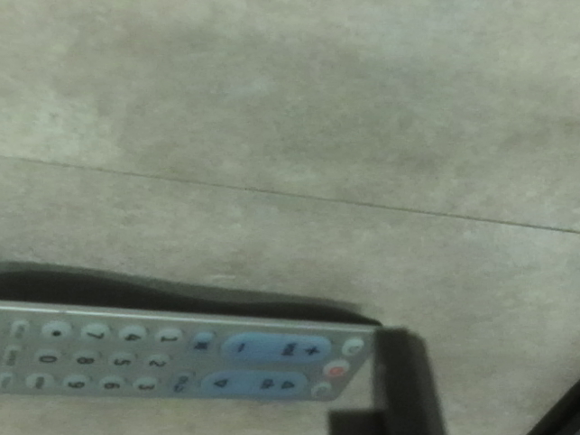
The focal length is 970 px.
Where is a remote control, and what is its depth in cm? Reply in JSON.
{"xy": [42, 332], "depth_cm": 30.3}
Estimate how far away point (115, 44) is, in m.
0.252
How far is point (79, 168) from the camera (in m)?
0.286
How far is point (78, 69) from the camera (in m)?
0.257
